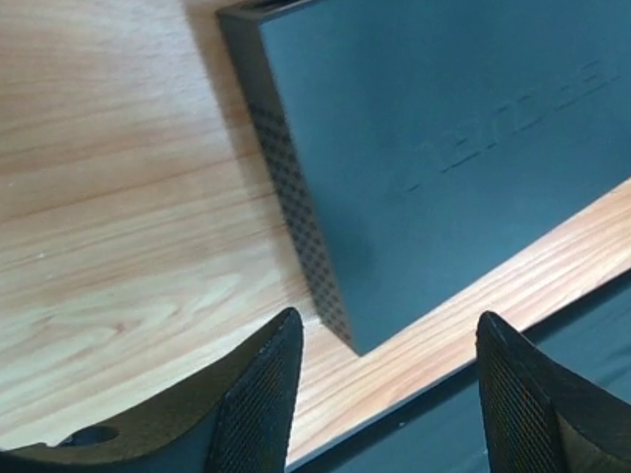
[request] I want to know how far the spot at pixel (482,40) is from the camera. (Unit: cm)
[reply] 15.6 cm.
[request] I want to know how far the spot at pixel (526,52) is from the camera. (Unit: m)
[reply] 0.165 m.
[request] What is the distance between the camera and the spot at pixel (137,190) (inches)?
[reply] 6.0 in.
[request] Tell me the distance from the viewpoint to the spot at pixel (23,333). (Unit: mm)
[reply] 151 mm.
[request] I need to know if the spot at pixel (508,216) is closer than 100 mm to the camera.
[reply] No.
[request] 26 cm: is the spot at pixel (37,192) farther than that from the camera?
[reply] No.
